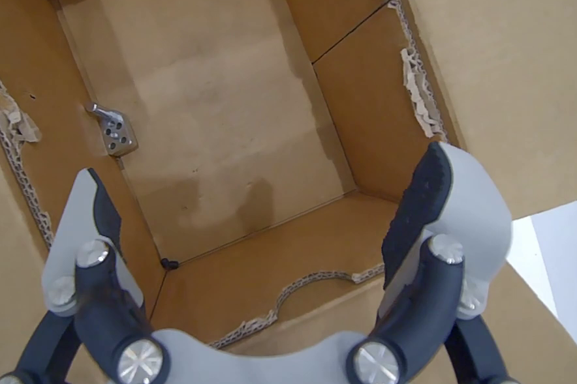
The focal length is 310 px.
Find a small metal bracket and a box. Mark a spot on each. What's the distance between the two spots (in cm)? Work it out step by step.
Small metal bracket: at (117, 133), depth ≈ 28.5 cm
Box: at (295, 4), depth ≈ 30.9 cm
Difference across the image ≈ 21.0 cm
Depth difference = 30.9 - 28.5 = 2.4 cm
Total distance = √(difference across the image² + depth difference²) = √(21.0² + 2.4²) = 21.1 cm
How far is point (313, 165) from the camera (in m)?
0.33
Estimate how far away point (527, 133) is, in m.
0.17
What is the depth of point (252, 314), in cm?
18.5
